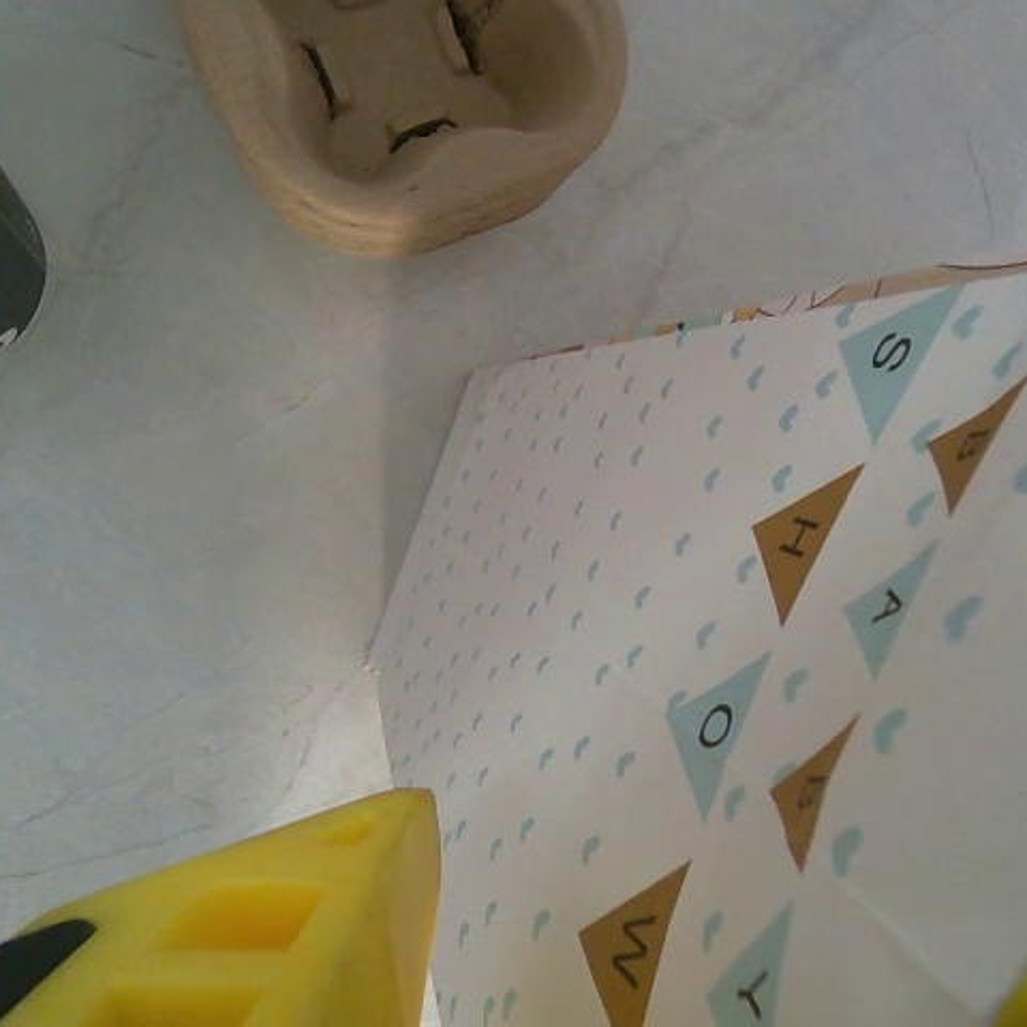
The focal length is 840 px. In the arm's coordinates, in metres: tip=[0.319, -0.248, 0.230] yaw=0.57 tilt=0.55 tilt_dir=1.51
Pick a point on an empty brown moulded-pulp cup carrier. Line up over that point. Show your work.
Empty brown moulded-pulp cup carrier: at (407, 105)
Going straight down, the gripper lands at: (377, 610)
Error right in the image ≈ 0.006 m
Error up in the image ≈ 0.153 m
Image right, in the arm's axes = (cos(yaw), sin(yaw)) = (cos(0.57), sin(0.57)) = (0.842, 0.540)
Image up, in the arm's axes = (-sin(yaw), cos(yaw)) = (-0.540, 0.842)
Move = error right × image right + error up × image up = 0.006 × (0.842, 0.540) + 0.153 × (-0.540, 0.842) = (-0.078, 0.132) m
Target = tip + move = (0.319, -0.248) + (-0.078, 0.132) = (0.241, -0.116) m
Distance to move = √((-0.078)² + 0.132²) = 0.153 m
Lined up already (within 0.02 m)? 0.153 ≥ 0.02, so no
